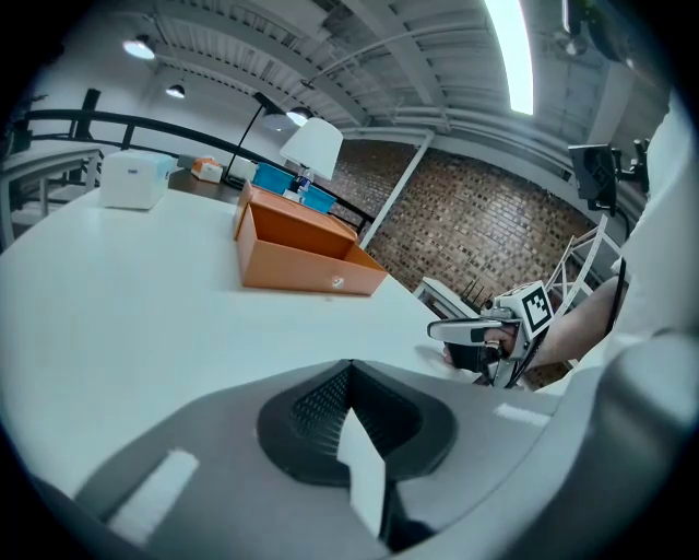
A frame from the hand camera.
(1) What's the distance to pixel <317, 261> from the camera position? In cm, please.
Solution: 19.8
(2) the depth at pixel <309, 340>? In cm, please.
Solution: 15.5
(3) closest to cam between pixel <222, 236> and pixel <488, 190>?
Solution: pixel <222, 236>
(4) the depth at pixel <359, 186>? In cm, please.
Solution: 273.8
(5) What is the true 3D distance from pixel <451, 347> to pixel <414, 207>? In cm, please.
Solution: 220.4
(6) So how far away from us is pixel <414, 207> in this picture? In cm, please.
Solution: 202.6
